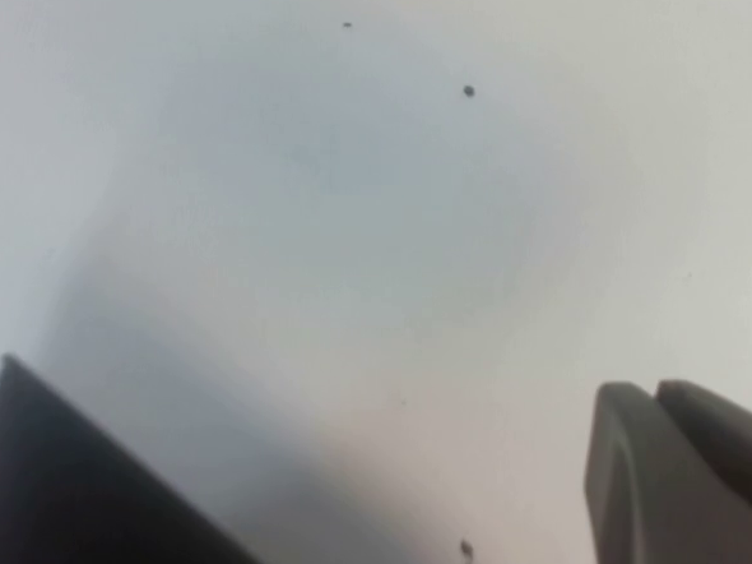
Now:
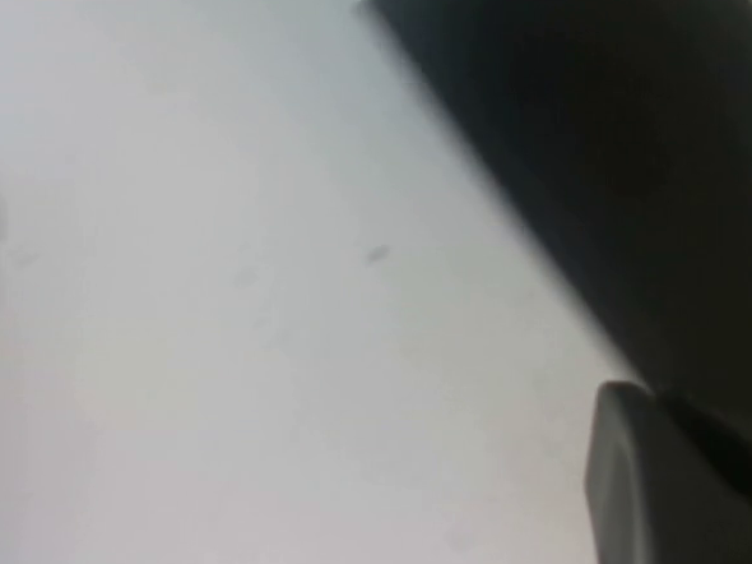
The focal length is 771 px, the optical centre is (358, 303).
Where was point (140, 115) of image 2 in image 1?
out of view
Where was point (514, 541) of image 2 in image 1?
out of view
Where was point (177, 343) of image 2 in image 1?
out of view
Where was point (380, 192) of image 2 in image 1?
out of view
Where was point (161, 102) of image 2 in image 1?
out of view
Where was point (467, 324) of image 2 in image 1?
out of view
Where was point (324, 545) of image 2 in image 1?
out of view
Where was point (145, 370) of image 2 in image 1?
out of view
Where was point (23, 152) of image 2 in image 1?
out of view
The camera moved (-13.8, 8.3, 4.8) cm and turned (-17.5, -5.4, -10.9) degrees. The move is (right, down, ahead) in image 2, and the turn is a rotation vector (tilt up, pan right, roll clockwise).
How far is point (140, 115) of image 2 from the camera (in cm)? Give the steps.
In image 1: out of view, so can't triangulate
Depth ≈ 27.0 cm
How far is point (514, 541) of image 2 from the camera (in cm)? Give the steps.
In image 1: out of view, so can't triangulate
Depth ≈ 23.7 cm
